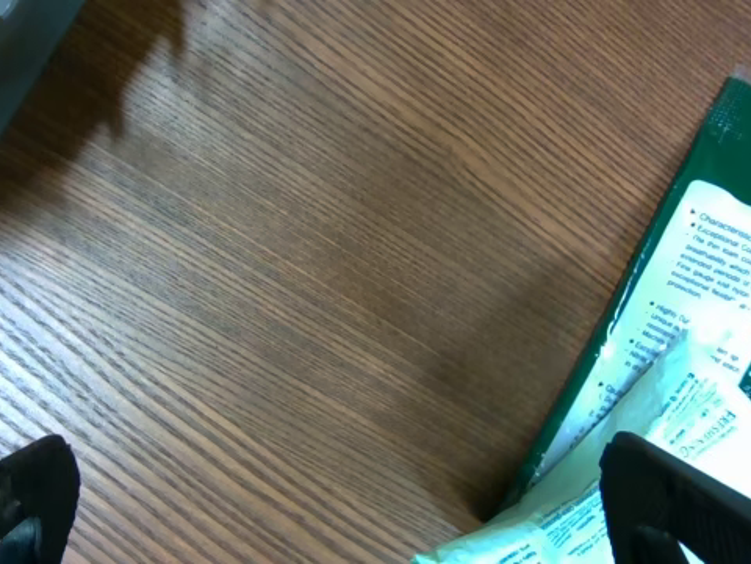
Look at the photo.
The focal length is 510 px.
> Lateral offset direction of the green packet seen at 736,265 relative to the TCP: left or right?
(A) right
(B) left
A
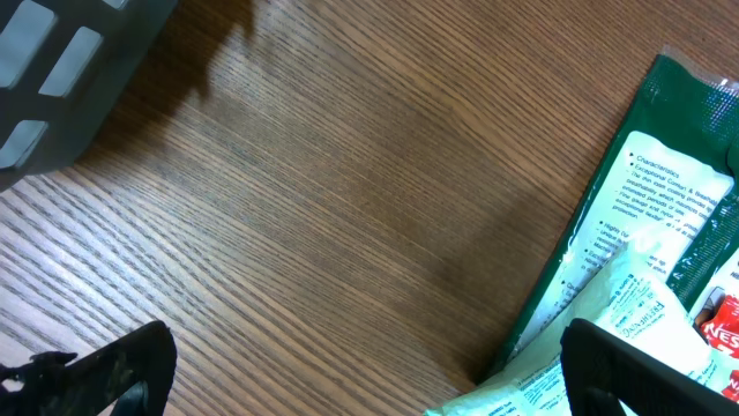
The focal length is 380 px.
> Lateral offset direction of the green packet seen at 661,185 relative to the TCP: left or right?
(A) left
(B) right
B
